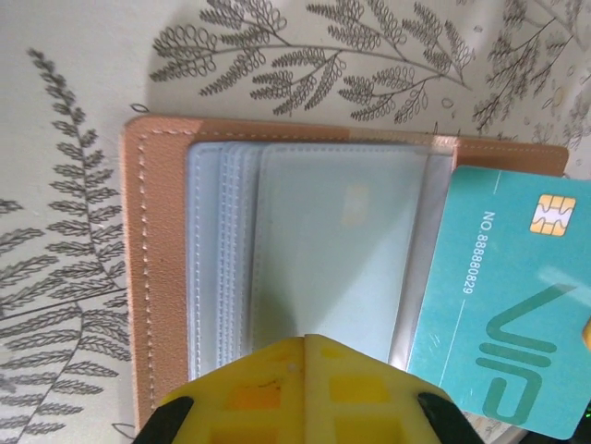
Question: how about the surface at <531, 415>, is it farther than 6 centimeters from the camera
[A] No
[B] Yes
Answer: B

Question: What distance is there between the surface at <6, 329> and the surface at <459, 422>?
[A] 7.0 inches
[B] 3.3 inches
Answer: B

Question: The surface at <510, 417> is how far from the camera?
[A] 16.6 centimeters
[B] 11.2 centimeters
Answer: B

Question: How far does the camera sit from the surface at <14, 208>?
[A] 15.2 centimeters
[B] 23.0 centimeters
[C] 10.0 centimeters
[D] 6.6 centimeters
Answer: D

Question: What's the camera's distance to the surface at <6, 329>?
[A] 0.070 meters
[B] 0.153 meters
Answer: A

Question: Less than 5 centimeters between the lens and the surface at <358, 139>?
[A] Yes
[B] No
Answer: B

